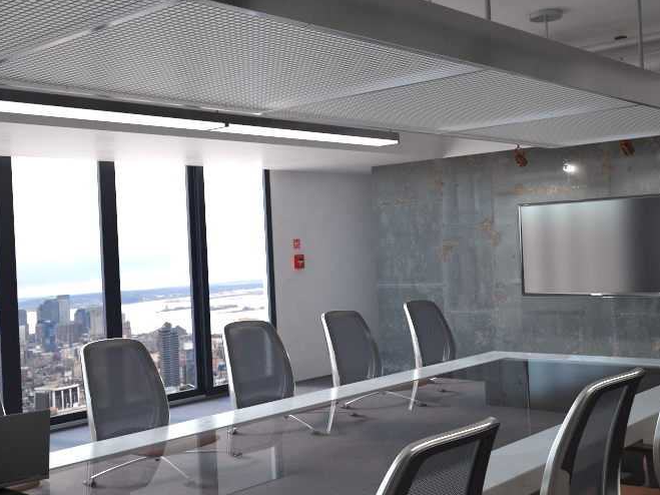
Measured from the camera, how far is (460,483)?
7.66 ft

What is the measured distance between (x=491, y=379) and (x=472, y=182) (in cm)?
456

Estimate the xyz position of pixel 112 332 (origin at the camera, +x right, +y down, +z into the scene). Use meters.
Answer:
(-2.18, 0.85, 8.82)

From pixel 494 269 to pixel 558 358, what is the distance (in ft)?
11.1

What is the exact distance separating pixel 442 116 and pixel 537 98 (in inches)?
25.3

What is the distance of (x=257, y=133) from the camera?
21.2 ft

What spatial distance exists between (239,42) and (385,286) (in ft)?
25.1

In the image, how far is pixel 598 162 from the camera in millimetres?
8828

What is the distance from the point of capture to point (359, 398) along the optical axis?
4981 mm

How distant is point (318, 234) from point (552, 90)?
691 centimetres

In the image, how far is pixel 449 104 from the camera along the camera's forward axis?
184 inches

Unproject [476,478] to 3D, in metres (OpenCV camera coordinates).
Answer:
(0.38, 0.60, 2.30)

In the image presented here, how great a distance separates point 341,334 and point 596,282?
12.3 ft

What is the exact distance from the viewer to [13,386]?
797 centimetres

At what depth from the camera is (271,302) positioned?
34.5ft

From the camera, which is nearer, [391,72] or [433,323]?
[391,72]

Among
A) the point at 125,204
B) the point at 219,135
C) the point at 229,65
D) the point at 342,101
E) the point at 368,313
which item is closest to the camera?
the point at 229,65

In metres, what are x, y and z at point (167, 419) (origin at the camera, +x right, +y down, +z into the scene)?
(-0.87, 0.92, 4.71)

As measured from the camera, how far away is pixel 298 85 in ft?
12.8

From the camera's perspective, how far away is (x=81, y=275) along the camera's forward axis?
859 centimetres

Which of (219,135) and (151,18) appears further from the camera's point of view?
(219,135)

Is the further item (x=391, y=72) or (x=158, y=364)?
(x=158, y=364)

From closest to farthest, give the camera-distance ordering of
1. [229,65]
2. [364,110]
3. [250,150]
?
[229,65] → [364,110] → [250,150]
